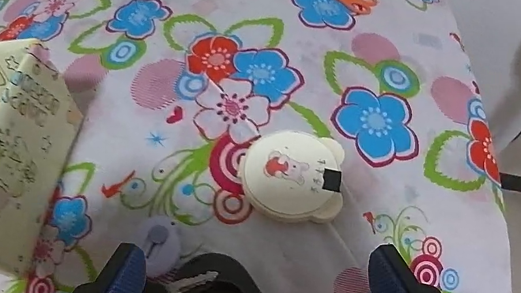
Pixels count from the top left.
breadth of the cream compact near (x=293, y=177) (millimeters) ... 74
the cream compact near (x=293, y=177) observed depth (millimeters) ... 255
